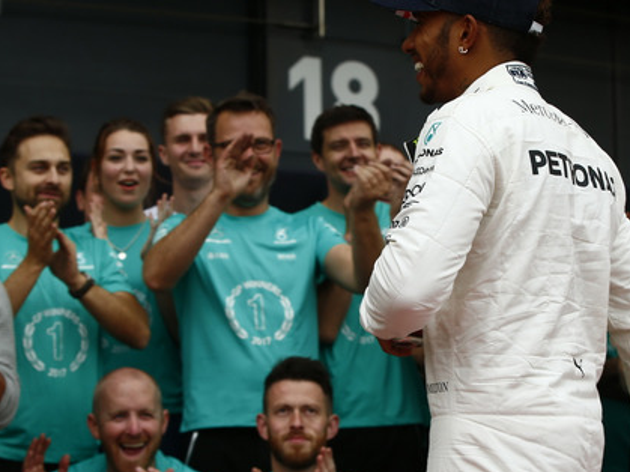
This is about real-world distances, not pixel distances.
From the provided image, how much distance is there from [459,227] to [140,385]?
1.95 m

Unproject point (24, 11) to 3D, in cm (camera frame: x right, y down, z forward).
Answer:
(-175, -135, 743)

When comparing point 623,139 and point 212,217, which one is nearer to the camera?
point 212,217

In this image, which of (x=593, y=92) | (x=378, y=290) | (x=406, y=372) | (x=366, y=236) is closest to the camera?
(x=378, y=290)

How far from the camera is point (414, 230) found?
2.34 metres

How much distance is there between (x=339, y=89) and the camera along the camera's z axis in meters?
7.99

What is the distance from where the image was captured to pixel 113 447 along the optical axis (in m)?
4.02

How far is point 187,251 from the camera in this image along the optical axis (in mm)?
4213

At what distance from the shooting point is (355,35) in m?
8.15

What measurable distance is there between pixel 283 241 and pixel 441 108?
199 cm

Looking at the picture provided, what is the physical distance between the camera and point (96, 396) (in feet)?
13.4

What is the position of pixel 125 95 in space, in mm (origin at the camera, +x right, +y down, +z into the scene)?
(-1187, -880, 7715)

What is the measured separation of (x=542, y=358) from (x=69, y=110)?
557 cm

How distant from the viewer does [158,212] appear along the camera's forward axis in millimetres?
4788

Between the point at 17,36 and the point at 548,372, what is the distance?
5668 mm

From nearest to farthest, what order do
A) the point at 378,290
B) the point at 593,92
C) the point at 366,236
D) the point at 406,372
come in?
1. the point at 378,290
2. the point at 366,236
3. the point at 406,372
4. the point at 593,92

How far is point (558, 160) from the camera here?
2526 millimetres

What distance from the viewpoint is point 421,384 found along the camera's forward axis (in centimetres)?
458

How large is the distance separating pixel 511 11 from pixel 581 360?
74 centimetres

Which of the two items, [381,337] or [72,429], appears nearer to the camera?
[381,337]

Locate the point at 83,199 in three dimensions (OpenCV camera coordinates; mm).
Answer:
(-959, -152, 5088)

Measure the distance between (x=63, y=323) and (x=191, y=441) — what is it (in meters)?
0.61

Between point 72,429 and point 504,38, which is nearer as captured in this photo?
point 504,38
